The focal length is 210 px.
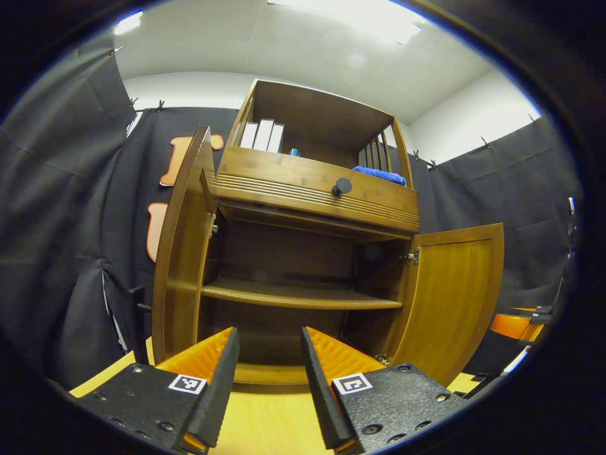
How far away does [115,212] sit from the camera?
0.600 meters

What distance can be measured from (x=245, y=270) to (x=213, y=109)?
37.93 inches

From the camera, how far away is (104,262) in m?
0.541

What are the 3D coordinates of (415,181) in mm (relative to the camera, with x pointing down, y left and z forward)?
(-304, -675, 1044)

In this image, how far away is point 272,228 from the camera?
2.369ft

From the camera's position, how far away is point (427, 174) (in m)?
1.079

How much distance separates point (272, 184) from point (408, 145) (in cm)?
191.7

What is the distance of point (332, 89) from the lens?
1622mm

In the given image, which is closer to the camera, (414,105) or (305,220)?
(305,220)

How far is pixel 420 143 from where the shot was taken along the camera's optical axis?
1616mm

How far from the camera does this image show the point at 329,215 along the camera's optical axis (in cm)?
45.3

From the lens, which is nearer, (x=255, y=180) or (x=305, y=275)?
(x=255, y=180)

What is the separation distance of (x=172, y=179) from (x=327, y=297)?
81.9cm

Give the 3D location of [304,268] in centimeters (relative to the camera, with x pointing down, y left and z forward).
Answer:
(17.7, -0.9, 74.9)

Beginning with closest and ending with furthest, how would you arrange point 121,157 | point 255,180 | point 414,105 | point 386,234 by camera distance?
1. point 255,180
2. point 386,234
3. point 121,157
4. point 414,105

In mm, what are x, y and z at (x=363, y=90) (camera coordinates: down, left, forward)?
(-1599, -700, 1572)

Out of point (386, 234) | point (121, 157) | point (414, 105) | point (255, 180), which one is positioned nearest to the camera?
point (255, 180)

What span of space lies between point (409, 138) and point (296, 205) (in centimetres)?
204.8

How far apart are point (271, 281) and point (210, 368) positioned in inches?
25.99

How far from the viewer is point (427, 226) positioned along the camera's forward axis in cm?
103.2

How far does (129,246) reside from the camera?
0.653 m

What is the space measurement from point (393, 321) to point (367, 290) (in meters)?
0.195

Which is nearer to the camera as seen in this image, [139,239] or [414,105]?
[139,239]
